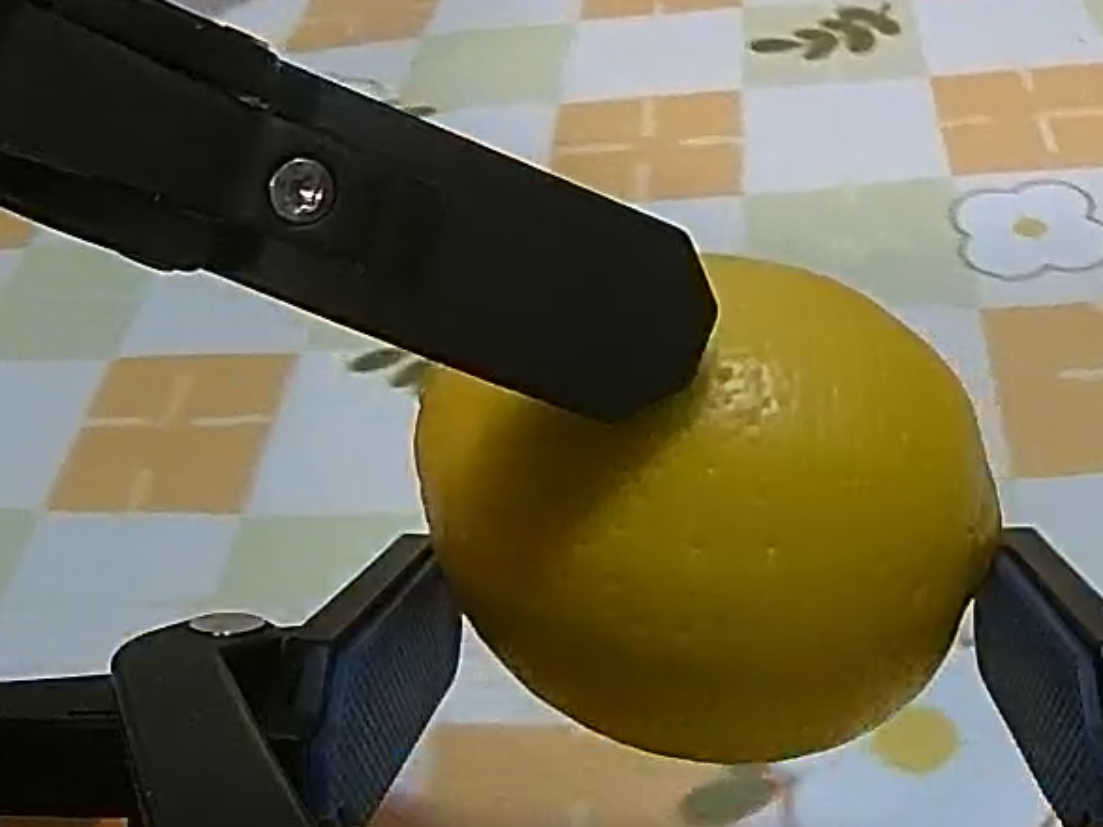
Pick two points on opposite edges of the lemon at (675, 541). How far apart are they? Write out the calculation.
Physical size ≈ 5.2 cm
Edges: (472, 625), (976, 419)
Size in pixels = sqrt((976 - 472)^2 + (625 - 419)^2) = 544 px
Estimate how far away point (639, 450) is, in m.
0.119
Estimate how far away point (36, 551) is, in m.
0.290
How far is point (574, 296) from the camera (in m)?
0.110
